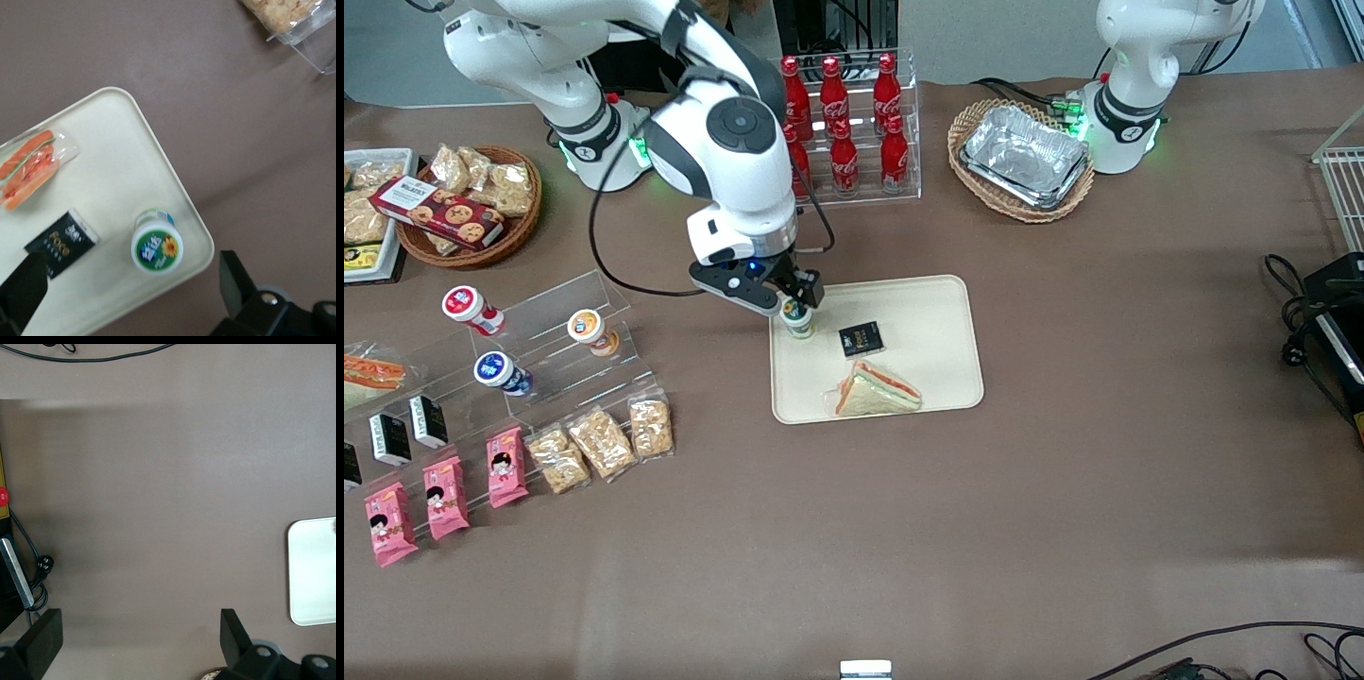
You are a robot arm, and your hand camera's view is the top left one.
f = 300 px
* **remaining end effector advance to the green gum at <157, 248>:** 14.2 cm.
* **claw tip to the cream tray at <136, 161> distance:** 23.0 cm.
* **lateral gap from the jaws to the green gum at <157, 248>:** 1.3 cm right.
